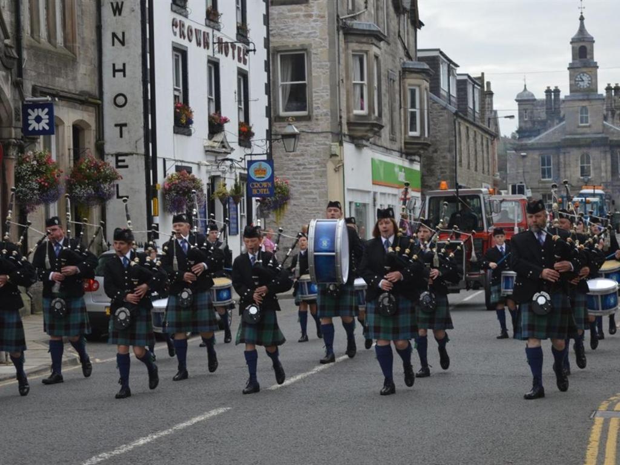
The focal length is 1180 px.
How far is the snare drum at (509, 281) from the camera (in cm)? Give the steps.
Endpoints: (508, 270), (508, 296)
True size: about 38.7 cm
Size in pixels = 296 - 270 = 26 px
Distance from the camera = focal length * true size / size in pixels = 1180 * 38.7 / 26 = 1756.4 cm
